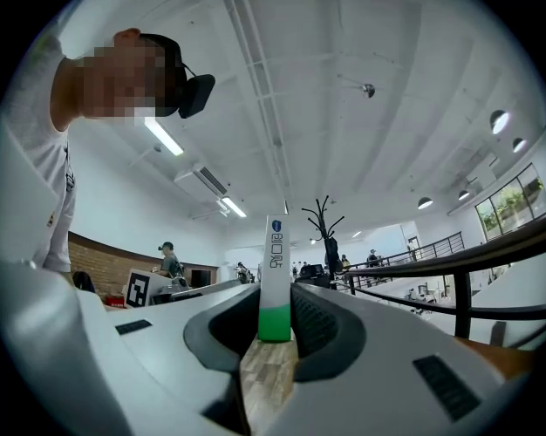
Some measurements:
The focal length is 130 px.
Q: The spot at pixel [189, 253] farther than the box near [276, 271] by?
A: 3.75 m.
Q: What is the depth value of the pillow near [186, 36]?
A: Not in view.
